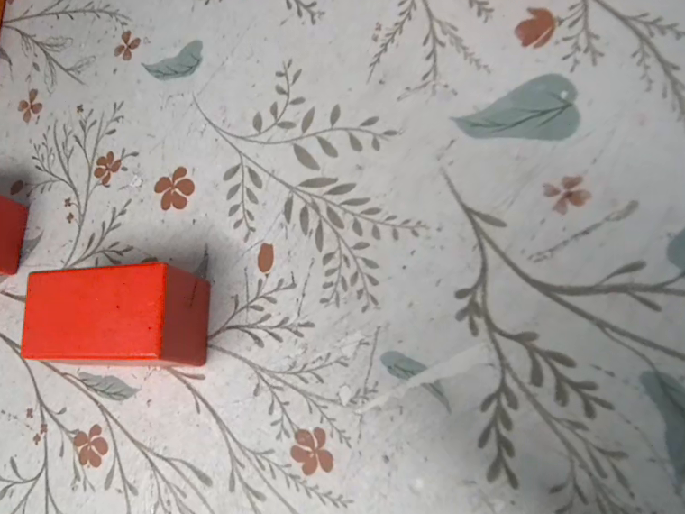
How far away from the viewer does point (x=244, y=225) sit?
0.214 meters

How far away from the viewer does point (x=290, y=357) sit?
0.197 meters

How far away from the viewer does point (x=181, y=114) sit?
0.233 meters

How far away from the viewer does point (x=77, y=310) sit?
0.192 meters

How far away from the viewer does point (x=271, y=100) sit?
0.222 meters

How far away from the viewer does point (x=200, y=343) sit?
0.202 meters

